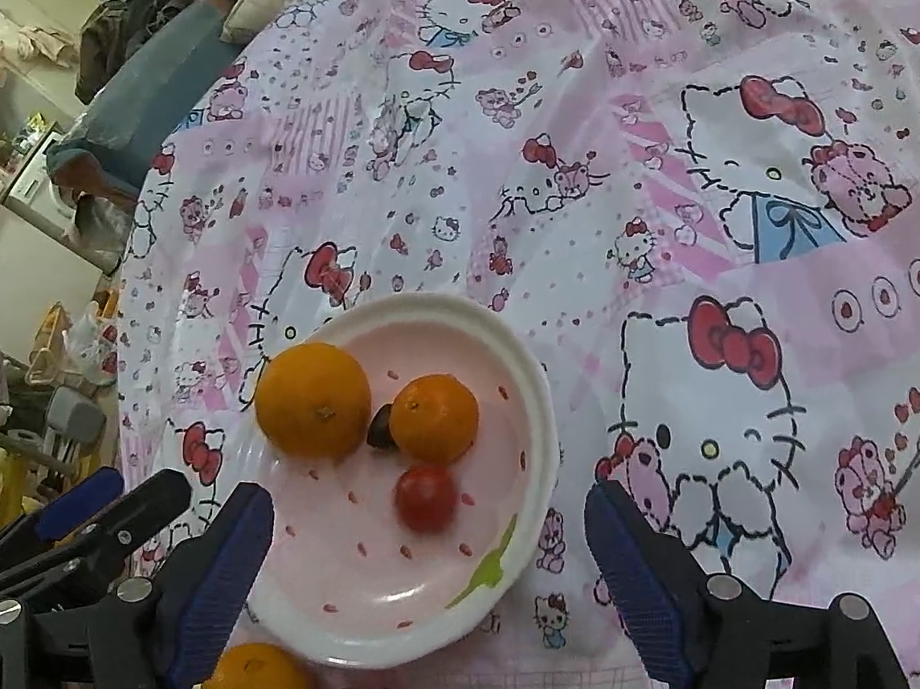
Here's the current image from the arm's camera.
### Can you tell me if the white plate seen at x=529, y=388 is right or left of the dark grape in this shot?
right

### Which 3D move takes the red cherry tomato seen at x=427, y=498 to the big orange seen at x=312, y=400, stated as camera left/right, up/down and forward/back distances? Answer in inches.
2.3 inches to the left, 1.6 inches up and 1.1 inches forward

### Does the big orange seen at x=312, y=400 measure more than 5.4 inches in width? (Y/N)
N

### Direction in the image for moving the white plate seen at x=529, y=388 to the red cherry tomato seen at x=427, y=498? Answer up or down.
down

